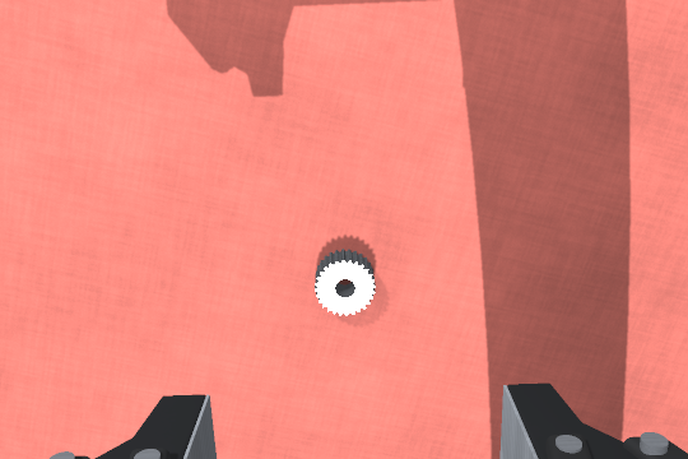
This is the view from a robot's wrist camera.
In the end effector's own frame, reaching the surface at column 365, row 94 takes a move of 0 centimeters right, 6 centimeters up and 13 centimeters forward.
The gear located at column 344, row 292 lies ahead of the gripper tips, along the gripper axis, by 12 centimeters.
